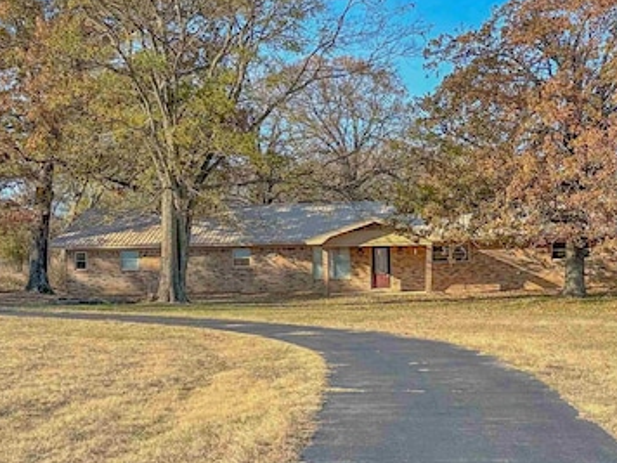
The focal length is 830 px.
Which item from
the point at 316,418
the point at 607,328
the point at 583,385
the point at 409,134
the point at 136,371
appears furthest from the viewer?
the point at 409,134

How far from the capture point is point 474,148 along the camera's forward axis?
27.6 m

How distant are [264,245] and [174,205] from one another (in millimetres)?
7649

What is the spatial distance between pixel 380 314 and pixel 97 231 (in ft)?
61.2

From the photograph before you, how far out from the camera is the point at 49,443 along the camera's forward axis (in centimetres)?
753

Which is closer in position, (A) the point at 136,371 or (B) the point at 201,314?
(A) the point at 136,371

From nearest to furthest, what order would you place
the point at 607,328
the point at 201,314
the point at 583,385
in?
1. the point at 583,385
2. the point at 607,328
3. the point at 201,314

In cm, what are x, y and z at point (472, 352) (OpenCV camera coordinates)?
(277, 205, 1383)

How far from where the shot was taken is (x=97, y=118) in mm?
27984

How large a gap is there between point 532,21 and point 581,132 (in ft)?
14.3

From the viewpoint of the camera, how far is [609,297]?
2938 centimetres

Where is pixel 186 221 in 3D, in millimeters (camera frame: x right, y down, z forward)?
(-4485, -373, 31052)

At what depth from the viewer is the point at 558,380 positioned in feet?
34.4

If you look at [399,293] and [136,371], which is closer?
[136,371]

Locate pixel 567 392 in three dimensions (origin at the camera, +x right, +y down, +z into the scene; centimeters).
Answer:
(307, 191, 958)

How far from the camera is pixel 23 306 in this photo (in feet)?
93.2

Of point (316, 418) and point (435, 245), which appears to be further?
point (435, 245)

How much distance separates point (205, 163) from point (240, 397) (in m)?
20.4

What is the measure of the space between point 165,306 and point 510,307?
11372 millimetres

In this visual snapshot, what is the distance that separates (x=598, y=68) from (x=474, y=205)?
233 inches

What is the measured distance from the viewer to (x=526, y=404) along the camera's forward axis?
888cm

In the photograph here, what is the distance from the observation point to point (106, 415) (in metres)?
8.90

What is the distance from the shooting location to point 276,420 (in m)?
8.14
